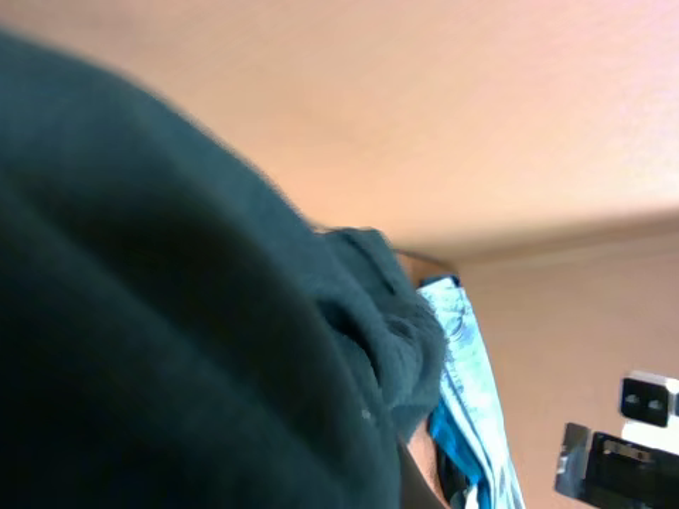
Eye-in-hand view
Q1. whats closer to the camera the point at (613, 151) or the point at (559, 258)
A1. The point at (613, 151), I think.

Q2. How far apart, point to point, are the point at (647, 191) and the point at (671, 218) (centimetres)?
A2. roughly 33.1 cm

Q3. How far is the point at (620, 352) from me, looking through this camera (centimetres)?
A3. 94.5 cm, roughly.

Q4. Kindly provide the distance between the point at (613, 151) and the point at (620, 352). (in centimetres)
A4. Straight line: 67.5 cm.

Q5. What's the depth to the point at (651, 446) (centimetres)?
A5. The depth is 41.2 cm.

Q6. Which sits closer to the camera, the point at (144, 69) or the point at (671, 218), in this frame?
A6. The point at (144, 69), by the look of it.

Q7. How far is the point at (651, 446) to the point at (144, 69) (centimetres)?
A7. It comes to 50.3 cm.

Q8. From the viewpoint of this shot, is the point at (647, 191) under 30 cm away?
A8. no

